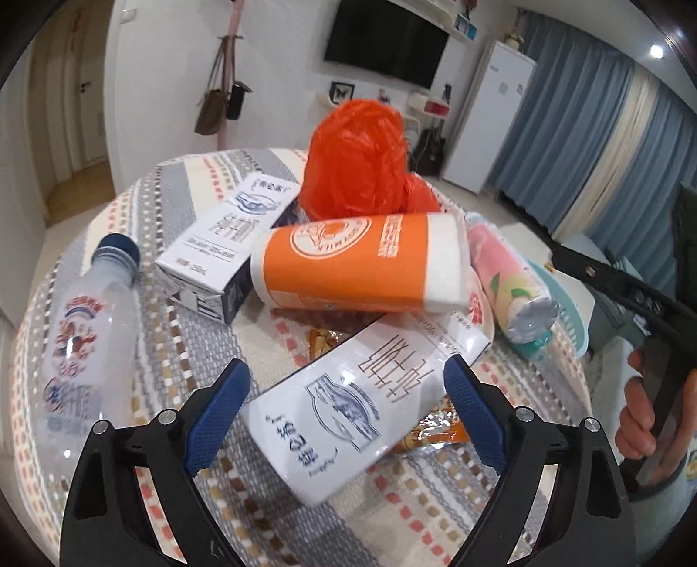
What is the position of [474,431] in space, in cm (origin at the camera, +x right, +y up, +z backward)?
(4.3, -4.8, -7.5)

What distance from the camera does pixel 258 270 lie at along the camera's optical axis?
5.65 inches

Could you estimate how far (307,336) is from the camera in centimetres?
16.8

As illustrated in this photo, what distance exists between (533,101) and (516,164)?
0.778 m

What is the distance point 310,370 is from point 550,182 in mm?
2985

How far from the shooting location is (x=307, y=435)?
0.097 m

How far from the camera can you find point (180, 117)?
106.2cm

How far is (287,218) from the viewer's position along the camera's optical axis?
0.199 m

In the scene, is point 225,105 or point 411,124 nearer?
point 225,105

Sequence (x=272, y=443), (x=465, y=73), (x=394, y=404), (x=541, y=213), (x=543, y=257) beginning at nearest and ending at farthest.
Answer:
(x=272, y=443)
(x=394, y=404)
(x=543, y=257)
(x=465, y=73)
(x=541, y=213)

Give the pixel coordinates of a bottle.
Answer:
(87, 332)

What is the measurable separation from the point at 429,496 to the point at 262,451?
0.106m

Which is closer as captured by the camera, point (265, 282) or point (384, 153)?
point (265, 282)

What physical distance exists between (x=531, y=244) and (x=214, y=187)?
1.467m

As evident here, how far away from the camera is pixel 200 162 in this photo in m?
0.276

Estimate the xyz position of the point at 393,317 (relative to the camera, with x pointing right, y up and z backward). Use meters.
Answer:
(0.024, -0.015, -0.145)

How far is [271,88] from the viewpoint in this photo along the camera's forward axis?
1.254 meters

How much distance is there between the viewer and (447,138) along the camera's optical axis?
2.331 m
